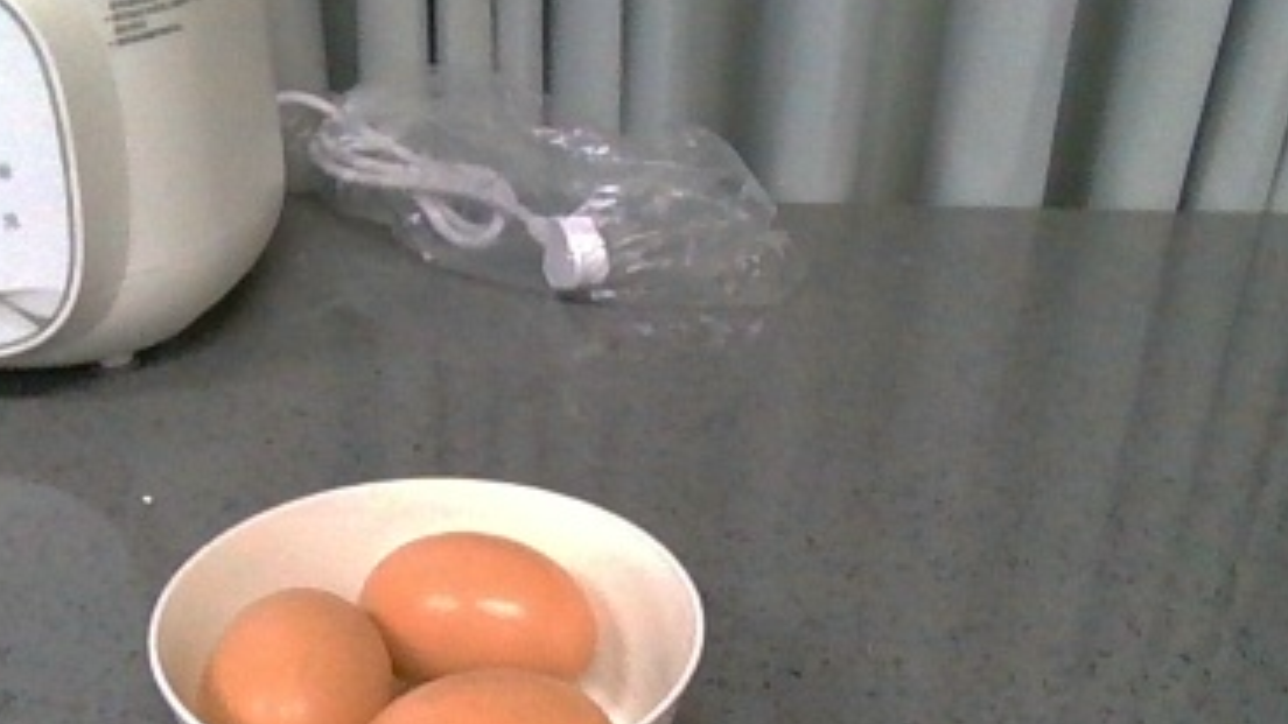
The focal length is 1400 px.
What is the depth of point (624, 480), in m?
0.46
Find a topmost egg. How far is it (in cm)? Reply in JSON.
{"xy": [460, 599], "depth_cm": 32.1}
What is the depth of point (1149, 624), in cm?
38.4
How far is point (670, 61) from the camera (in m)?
0.69
